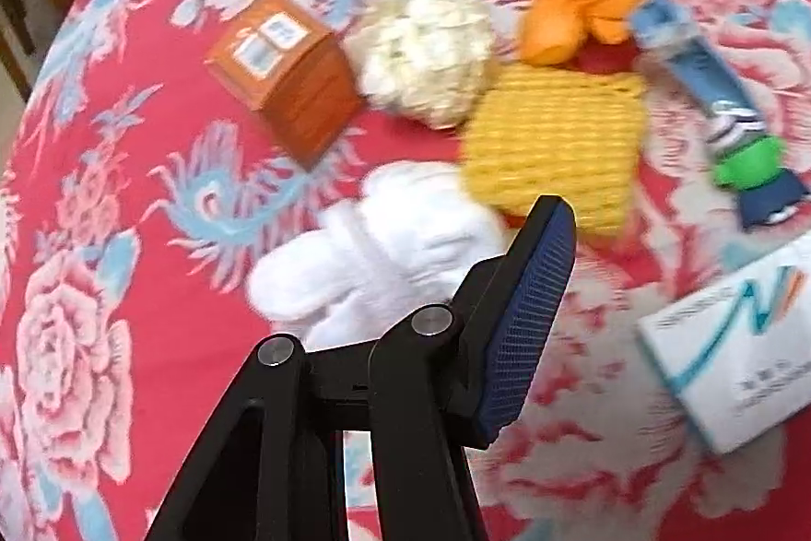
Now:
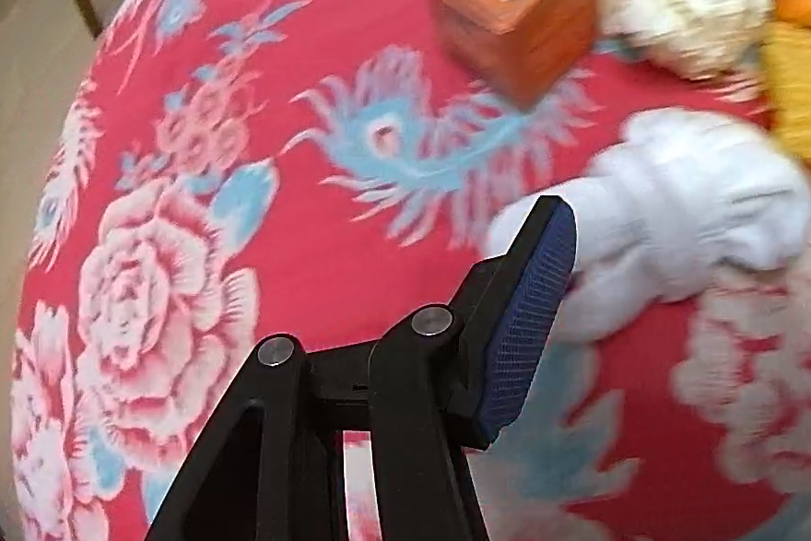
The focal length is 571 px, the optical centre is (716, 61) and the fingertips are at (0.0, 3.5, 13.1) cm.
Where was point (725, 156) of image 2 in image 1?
[422, 205]
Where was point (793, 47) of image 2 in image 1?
[514, 91]
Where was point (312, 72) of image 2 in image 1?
[162, 149]
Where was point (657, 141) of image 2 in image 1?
[373, 195]
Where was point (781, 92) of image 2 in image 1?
[475, 141]
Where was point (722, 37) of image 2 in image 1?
[445, 89]
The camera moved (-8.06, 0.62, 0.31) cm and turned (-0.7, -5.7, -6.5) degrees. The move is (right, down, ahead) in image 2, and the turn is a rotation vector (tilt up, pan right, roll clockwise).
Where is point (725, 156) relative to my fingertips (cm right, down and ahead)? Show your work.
In image 1: (422, 205)
Lens distortion: too large to triangulate
Depth ≈ 15.8 cm
Right of the camera = (x − centre x) × depth / focal length = (725 − 716) × 15.8 / 571 = 0.2 cm
Down from the camera = (y − centre y) × depth / focal length = (156 − 61) × 15.8 / 571 = 2.6 cm
Offset = (right, down, depth) − fingertips = (0.2, 2.6, 15.8) − (0.0, 3.5, 13.1) = (0.2, -0.9, 2.7) cm
Is that point where the fingertips would close? no
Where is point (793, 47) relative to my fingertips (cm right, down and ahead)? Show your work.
In image 1: (514, 91)
Lens distortion: small
Without the rotation = (514, 91) rotated by (0.7, 5.7, 6.5) degrees = (574, 64)
Disparity in x = 574 − 793 = -219 px
Pixels from centre = 574 − 716 = -142 px
Depth = (focal length × move right − pixels from centre × move ahead) / disparity = (571 × (-8.06) − (-142) × 0.31) / (-219) = (-4602.26 − (-44.02)) / (-219) = -4558.24 / (-219) = 20.8 cm
Right of the camera = (x − centre x) × depth / focal length = (793 − 716) × 20.8 / 571 = 2.8 cm
Down from the camera = (y − centre y) × depth / focal length = (47 − 61) × 20.8 / 571 = -0.5 cm
Offset = (right, down, depth) − fingertips = (2.8, -0.5, 20.8) − (0.0, 3.5, 13.1) = (2.8, -4.0, 7.7) cm
Is that point where the fingertips would close? no
